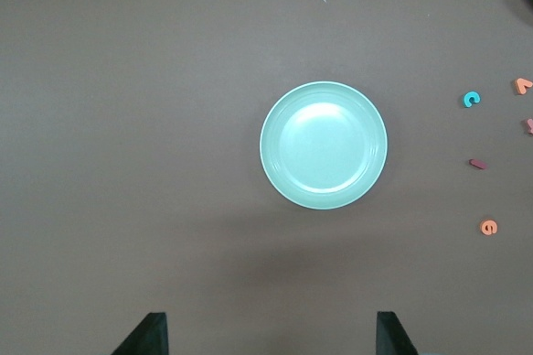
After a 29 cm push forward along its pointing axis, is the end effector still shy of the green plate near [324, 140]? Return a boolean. True
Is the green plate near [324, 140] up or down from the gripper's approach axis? up
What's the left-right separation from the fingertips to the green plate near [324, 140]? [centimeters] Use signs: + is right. 5.5
